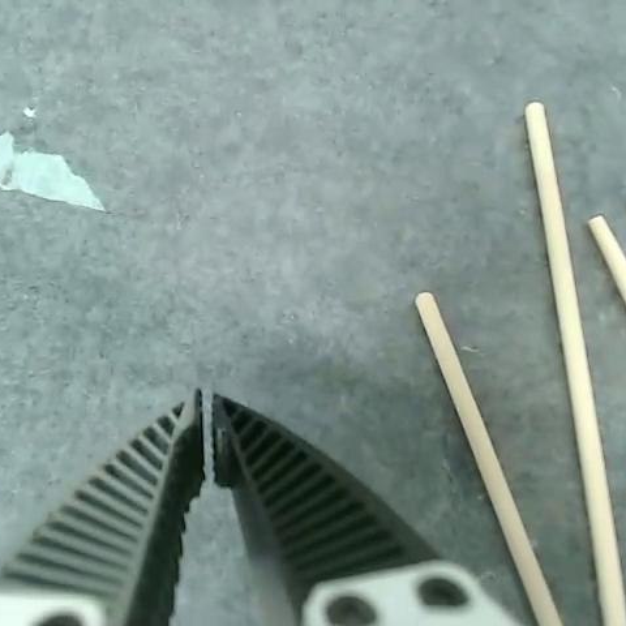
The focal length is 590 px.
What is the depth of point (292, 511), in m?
0.092
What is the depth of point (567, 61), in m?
0.172
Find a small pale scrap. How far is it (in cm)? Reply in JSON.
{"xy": [38, 175], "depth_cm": 16.2}
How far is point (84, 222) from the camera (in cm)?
16.1
